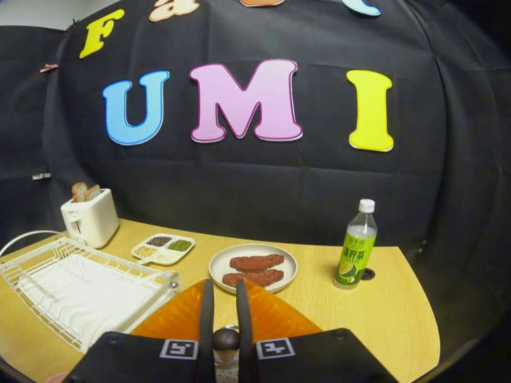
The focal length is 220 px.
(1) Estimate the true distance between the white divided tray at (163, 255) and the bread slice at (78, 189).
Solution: Around 36.4 centimetres
